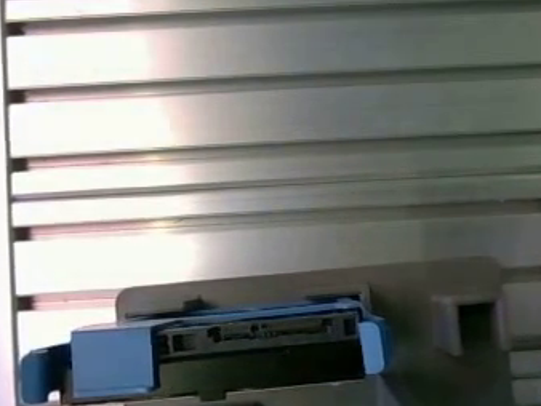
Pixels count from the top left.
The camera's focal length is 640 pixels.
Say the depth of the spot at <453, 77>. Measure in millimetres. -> 365mm, roughly.
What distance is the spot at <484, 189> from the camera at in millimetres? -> Roughly 357mm.
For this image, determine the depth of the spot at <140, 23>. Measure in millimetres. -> 385mm, roughly.
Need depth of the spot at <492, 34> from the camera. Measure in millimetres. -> I'd say 366mm.
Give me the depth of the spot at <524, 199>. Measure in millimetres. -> Around 354mm.
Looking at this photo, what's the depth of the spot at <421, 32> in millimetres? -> I'd estimate 369mm.
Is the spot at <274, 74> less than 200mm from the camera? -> No.
